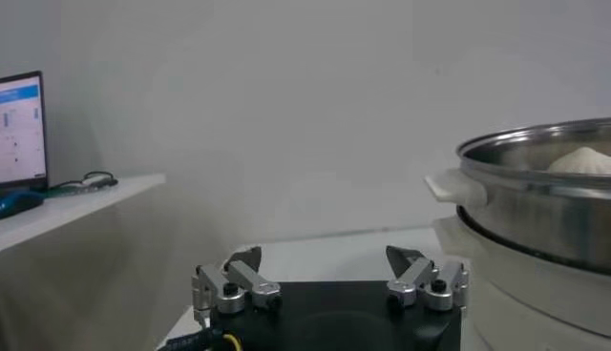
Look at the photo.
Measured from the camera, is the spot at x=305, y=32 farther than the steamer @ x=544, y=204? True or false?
true
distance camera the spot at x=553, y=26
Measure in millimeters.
approximately 568 millimeters
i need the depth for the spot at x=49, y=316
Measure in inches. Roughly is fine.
approximately 36 inches
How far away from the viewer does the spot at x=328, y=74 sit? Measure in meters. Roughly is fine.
approximately 0.65 meters
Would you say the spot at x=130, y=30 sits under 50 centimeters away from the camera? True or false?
false
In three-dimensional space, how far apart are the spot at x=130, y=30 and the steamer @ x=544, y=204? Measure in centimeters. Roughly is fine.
approximately 80 centimeters
